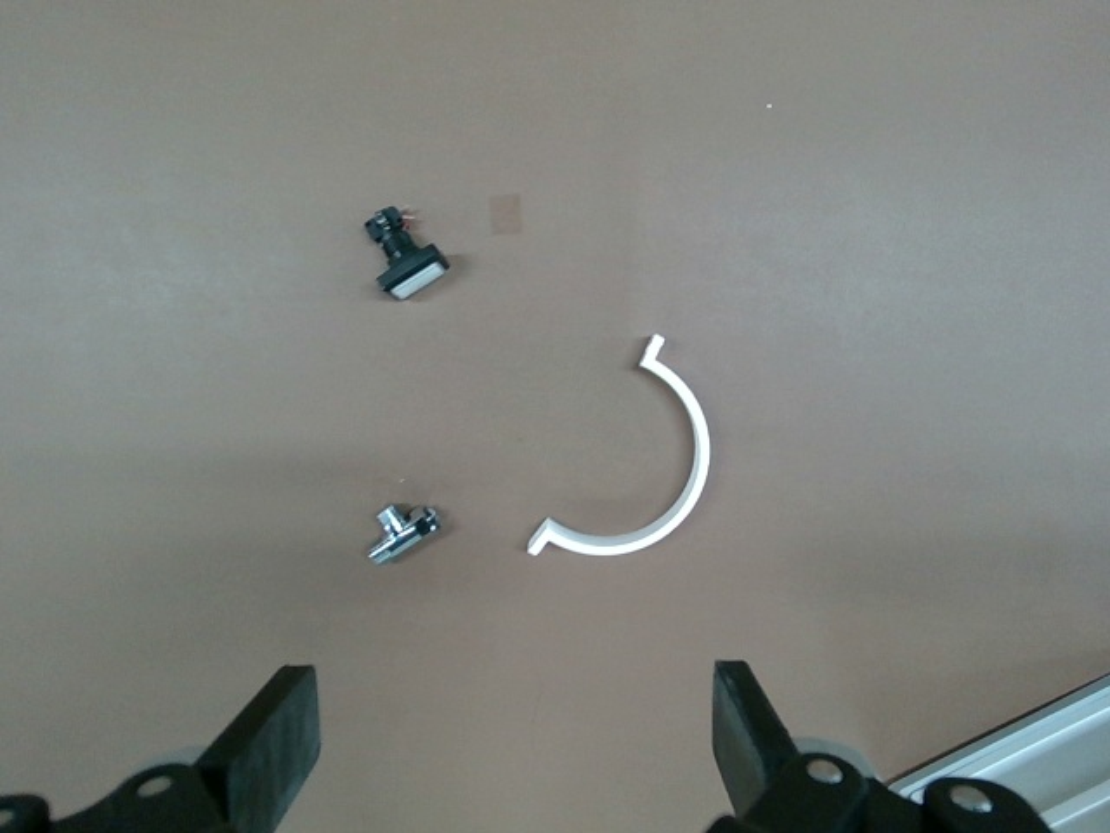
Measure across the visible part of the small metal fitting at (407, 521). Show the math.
Actual size ~ 5.2 cm
Edges: (374, 543), (429, 507)
Size in pixels = sqrt((429 - 374)**2 + (543 - 507)**2) = 66 px
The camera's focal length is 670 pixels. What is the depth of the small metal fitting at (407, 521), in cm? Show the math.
Depth = focal length * actual size / size in pixels = 670 * 5.2 / 66 = 52.8 cm
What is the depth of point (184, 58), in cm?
50.5
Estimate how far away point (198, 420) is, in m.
0.535
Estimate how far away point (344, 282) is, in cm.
52.2
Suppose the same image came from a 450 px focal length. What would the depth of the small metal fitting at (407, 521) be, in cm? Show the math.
Depth = focal length * actual size / size in pixels = 450 * 5.2 / 66 = 35.5 cm
